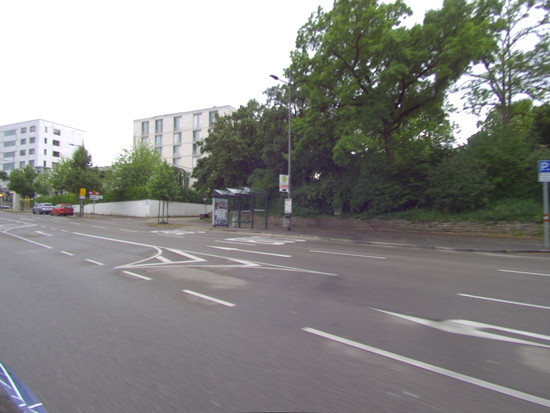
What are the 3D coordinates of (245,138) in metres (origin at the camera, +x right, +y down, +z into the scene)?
(-3.26, -7.42, 38.56)

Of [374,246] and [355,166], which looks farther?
[355,166]

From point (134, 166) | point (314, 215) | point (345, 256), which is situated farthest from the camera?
point (134, 166)

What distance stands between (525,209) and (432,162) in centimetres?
739

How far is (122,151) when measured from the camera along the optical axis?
51.3 m

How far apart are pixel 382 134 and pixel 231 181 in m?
16.0

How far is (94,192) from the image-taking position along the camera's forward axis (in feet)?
151

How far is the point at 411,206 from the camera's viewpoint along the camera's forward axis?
22.8 meters

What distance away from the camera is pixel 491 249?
1174cm

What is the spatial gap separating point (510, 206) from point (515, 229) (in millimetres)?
1332

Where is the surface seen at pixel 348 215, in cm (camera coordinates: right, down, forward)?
(526, 59, 2432)

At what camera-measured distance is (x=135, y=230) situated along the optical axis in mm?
26252

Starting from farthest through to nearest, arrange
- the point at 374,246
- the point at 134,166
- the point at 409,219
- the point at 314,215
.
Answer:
the point at 134,166
the point at 314,215
the point at 409,219
the point at 374,246

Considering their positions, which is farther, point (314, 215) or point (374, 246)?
point (314, 215)

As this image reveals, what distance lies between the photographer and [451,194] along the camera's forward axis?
19147mm

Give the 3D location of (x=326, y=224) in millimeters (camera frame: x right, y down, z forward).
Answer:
(3821, 1308, 25440)

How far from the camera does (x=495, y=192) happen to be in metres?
19.6

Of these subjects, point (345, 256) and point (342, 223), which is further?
point (342, 223)

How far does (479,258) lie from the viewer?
10154mm

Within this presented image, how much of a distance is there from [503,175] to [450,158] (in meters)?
3.07

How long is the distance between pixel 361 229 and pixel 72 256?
17.2 meters

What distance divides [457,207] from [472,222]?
52.4 inches

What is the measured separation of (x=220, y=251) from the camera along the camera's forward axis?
42.5ft
